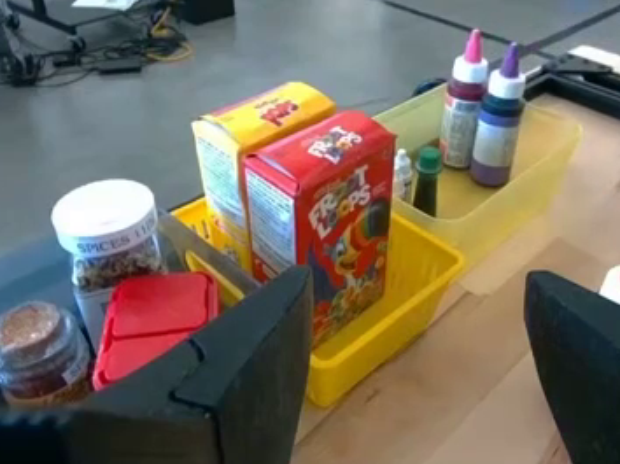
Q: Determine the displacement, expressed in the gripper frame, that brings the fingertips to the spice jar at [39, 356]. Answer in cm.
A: Left 16.0 cm, then down 10.2 cm, then forward 11.7 cm.
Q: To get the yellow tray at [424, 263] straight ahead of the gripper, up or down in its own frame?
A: Down.
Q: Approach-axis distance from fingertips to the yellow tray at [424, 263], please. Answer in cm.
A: About 20.9 cm.
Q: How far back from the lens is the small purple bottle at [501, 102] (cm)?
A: About 43.7 cm.
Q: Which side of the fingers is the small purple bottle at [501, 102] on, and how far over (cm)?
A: Right 9.0 cm.
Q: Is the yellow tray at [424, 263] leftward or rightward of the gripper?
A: Right.
